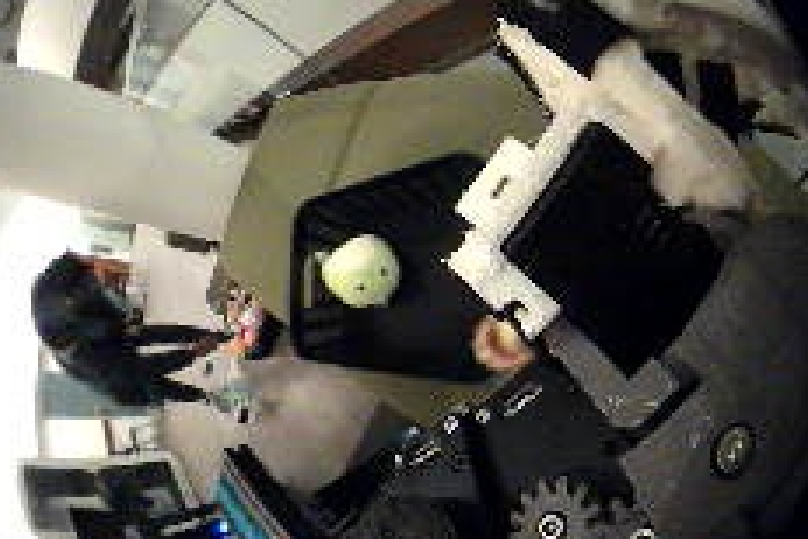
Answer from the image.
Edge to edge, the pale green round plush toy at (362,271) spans 12.1 cm.
